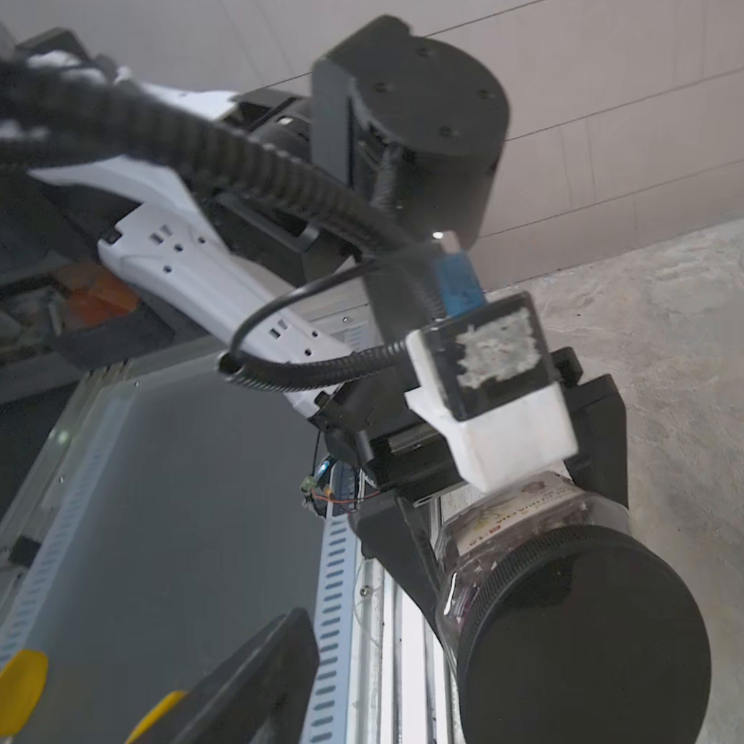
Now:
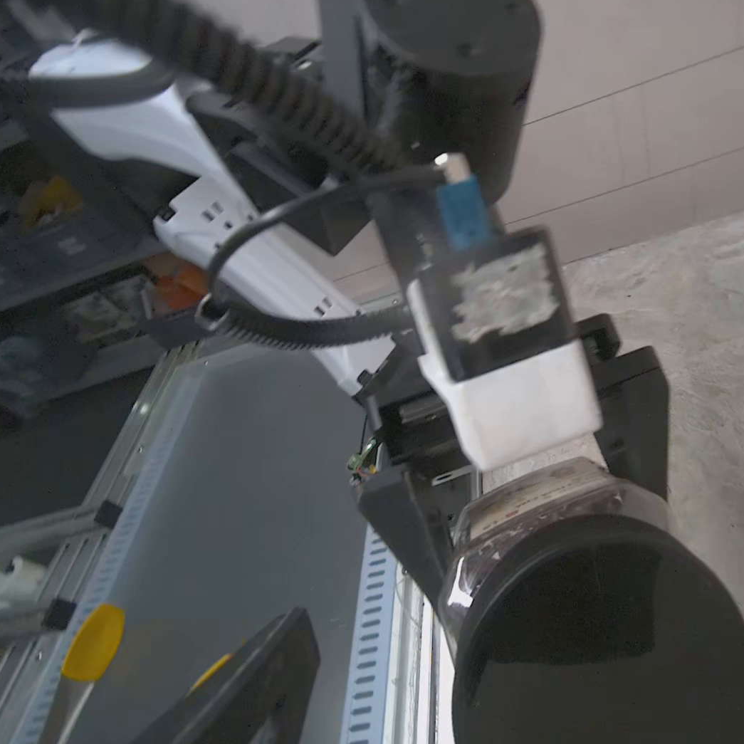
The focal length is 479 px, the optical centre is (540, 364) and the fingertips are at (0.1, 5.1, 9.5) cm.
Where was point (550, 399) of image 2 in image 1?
[537, 431]
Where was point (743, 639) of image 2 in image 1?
[701, 631]
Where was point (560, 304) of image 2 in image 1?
[542, 354]
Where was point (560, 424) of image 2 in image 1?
[545, 451]
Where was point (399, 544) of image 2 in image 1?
[395, 563]
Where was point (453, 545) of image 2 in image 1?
[438, 561]
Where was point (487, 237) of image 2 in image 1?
[480, 300]
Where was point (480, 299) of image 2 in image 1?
[479, 354]
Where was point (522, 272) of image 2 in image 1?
[512, 330]
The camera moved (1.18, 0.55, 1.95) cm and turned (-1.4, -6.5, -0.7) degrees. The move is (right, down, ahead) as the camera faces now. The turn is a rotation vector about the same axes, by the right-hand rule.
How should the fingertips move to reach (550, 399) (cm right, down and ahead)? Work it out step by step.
Match in image 1: (537, 431)
Lens distortion: small
Corrected for the turn = (537, 431) rotated by (1.4, 6.5, 0.7) degrees = (591, 420)
Disparity in x = 591 - 550 = 41 px
Pixels from centre = 591 - 540 = 51 px
Depth = (focal length · move right - pixels from centre · move ahead) / disparity = (479 · 1.18 - 51 · 1.95) / 41 = (565.22 - 99.45) / 41 = 465.77 / 41 = 11.4 cm
Right of the camera = (x - centre x) · depth / focal length = (550 - 540) · 11.4 / 479 = 0.2 cm
Down from the camera = (y - centre y) · depth / focal length = (399 - 364) · 11.4 / 479 = 0.8 cm
From the fingertips = (right, down, depth) - fingertips = (0.2, 0.8, 11.4) - (0.1, 5.1, 9.5) = (0.1, -4.3, 1.9) cm
Between the fingers? no
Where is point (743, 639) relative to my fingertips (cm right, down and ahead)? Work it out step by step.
Match in image 1: (701, 631)
Lens distortion: small, but non-square pixels can throw off triangulation
Depth by eye ≈ 13.4 cm
Right of the camera ≈ 5.7 cm
Down from the camera ≈ 7.2 cm
From the fingertips = (right, down, depth) - fingertips = (5.7, 7.2, 13.4) - (0.1, 5.1, 9.5) = (5.6, 2.1, 3.9) cm
Between the fingers? no
